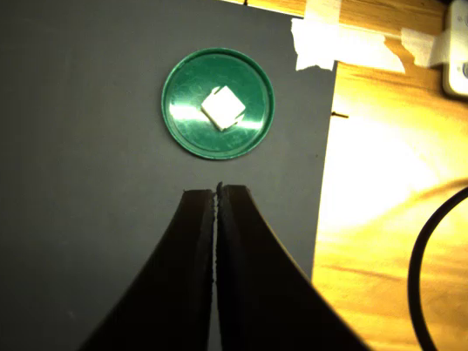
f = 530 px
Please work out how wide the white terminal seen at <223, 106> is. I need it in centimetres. 2.3 centimetres
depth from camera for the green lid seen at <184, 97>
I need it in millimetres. Close to 317 millimetres.
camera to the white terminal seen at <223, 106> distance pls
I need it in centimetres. It's about 31.3 centimetres away.
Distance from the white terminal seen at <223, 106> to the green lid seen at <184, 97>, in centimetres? Roughly 2.4 centimetres.
